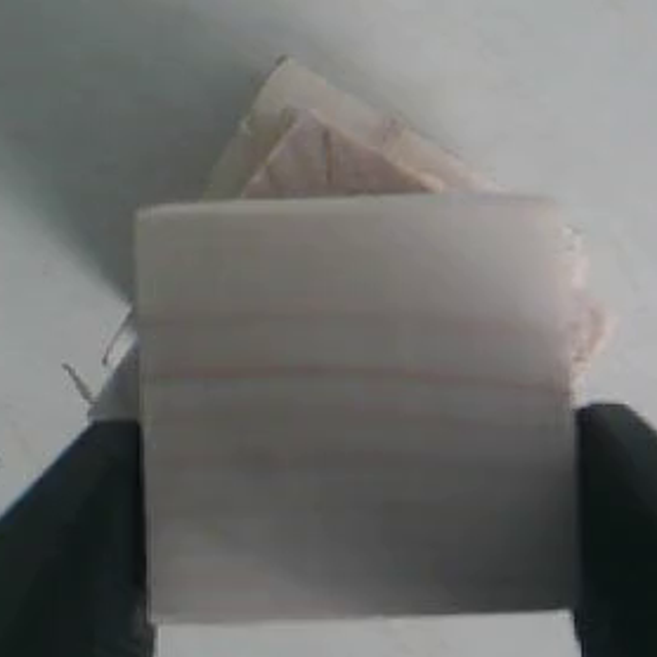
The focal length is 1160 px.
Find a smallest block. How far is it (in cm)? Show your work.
Position in the image: (355, 386)
Edges: (139, 416), (576, 399)
Apparent span = sqrt((576 - 139)^2 + (416 - 399)^2) = 437 px
Actual span: about 4.2 cm
Distance from the camera = focal length * actual span / apparent span = 1160 * 4.2 / 437 = 11.1 cm
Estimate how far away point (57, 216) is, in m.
0.336
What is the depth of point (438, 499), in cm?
11.2
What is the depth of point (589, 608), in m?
0.111
